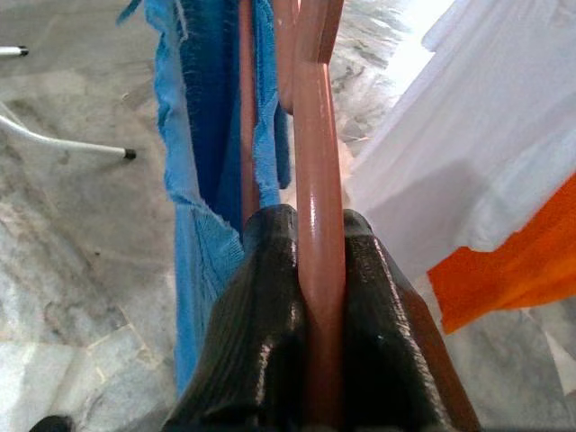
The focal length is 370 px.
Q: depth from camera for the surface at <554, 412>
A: Around 849 millimeters.
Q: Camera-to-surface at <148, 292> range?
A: I'd say 815 millimeters.
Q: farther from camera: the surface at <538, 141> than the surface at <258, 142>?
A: yes
